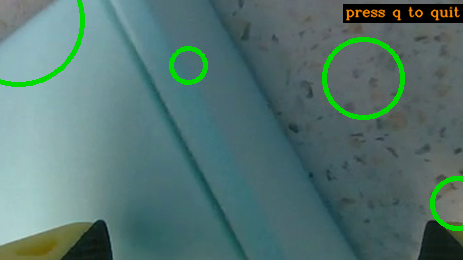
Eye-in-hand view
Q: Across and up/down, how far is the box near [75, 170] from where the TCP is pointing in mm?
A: left 40mm, up 4mm
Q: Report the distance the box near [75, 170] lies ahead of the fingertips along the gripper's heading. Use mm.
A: 17mm
